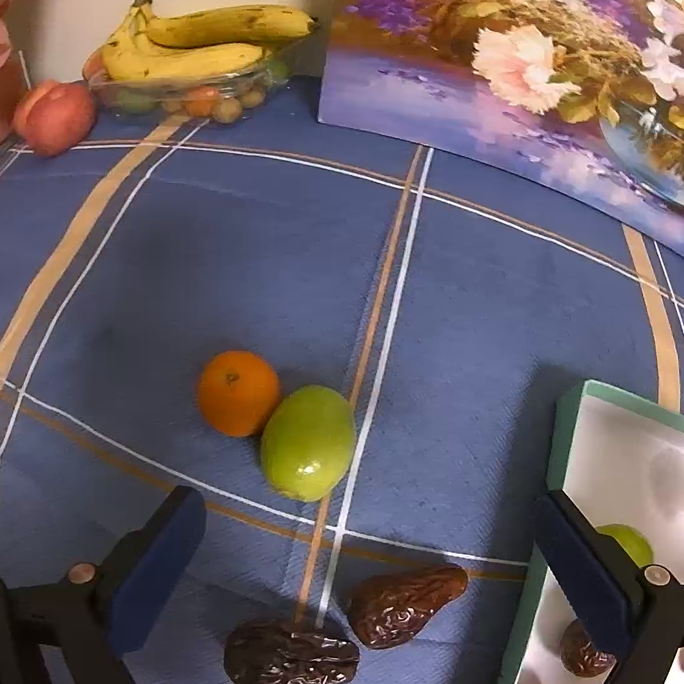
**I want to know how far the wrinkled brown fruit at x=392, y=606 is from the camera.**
That's 13.4 cm.

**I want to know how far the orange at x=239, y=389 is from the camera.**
That's 15.9 cm.

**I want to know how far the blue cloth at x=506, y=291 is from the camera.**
That's 22.9 cm.

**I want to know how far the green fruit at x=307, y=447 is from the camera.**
That's 15.0 cm.

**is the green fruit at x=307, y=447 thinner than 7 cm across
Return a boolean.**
True

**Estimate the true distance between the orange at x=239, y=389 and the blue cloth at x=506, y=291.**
Looks like 16.7 cm.

